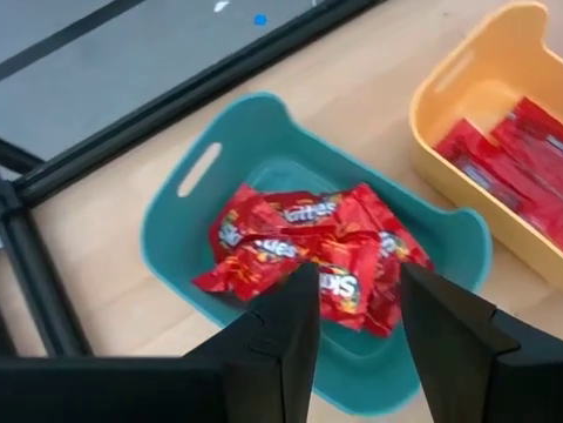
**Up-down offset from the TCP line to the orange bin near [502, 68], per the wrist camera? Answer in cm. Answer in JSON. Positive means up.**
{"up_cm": 6.3}

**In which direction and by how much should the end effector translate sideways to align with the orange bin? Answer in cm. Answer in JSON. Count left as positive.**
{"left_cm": -13.6}

